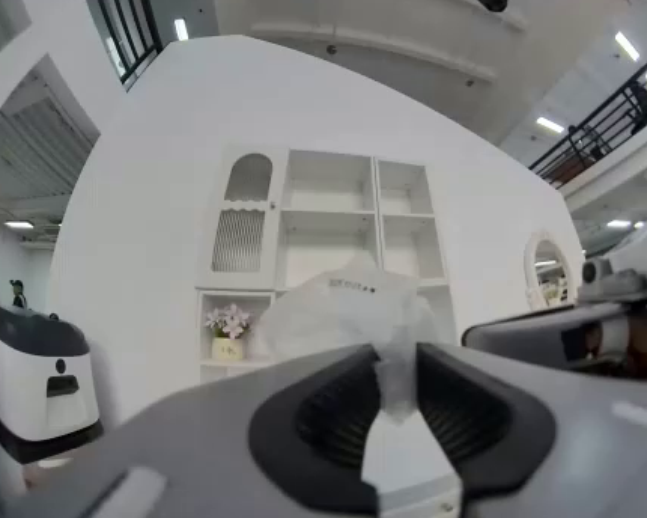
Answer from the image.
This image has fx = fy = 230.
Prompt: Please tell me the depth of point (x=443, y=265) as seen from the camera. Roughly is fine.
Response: 89 cm.

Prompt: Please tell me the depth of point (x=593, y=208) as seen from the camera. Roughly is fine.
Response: 186 cm.

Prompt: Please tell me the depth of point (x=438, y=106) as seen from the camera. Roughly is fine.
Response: 401 cm.

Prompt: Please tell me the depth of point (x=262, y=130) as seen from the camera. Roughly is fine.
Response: 133 cm.

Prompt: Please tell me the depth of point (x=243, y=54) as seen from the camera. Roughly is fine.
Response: 158 cm.

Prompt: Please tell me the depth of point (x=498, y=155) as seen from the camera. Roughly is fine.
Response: 142 cm.

